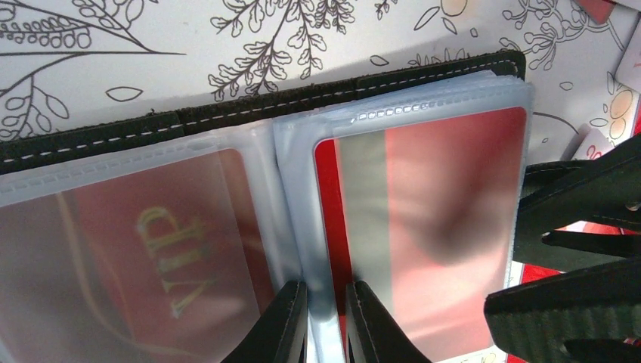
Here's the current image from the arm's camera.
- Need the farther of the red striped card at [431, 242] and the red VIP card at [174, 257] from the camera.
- the red striped card
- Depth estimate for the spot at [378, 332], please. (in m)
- roughly 0.062 m
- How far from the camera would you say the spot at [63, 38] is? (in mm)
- roughly 62 mm
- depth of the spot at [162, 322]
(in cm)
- roughly 7.7 cm
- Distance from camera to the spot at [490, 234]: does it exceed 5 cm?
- yes
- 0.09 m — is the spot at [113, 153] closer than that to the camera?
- yes
